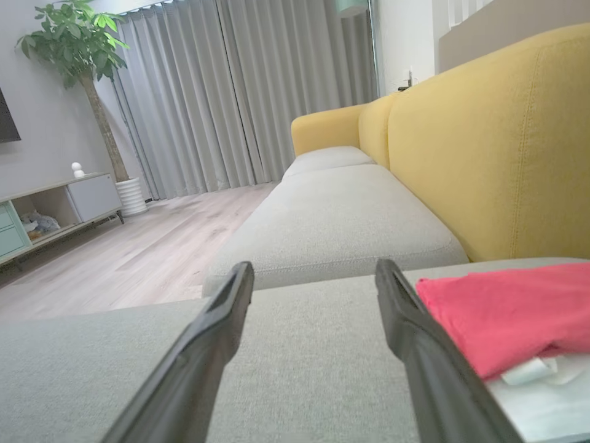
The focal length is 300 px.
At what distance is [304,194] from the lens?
1.015m

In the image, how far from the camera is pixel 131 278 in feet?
5.208

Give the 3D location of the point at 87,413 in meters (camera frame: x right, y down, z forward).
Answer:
(-0.185, 0.170, 0.258)

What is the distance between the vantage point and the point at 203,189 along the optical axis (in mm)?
3910

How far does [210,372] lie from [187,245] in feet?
6.538

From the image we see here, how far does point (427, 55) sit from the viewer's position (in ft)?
5.486

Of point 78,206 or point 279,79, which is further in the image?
point 279,79

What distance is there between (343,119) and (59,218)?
2457 millimetres

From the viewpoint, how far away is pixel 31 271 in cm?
204.0

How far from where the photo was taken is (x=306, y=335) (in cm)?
30.6

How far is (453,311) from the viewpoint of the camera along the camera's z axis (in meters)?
0.226

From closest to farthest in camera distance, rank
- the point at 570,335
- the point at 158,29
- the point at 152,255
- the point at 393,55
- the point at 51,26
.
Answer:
the point at 570,335 < the point at 152,255 < the point at 393,55 < the point at 51,26 < the point at 158,29

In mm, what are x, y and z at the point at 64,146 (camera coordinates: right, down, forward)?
(-2075, -675, 2829)

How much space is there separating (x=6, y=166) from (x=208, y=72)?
6.882 ft

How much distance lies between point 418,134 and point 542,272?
32.60 inches

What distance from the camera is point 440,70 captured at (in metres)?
1.566

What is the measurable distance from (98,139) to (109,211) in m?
0.977

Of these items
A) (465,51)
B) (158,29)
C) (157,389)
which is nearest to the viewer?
(157,389)

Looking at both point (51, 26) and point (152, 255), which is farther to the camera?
point (51, 26)

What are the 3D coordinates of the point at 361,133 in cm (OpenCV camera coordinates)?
(53.6, -70.1, 246.6)

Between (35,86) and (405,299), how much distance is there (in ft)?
11.733

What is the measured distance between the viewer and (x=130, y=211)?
3184mm
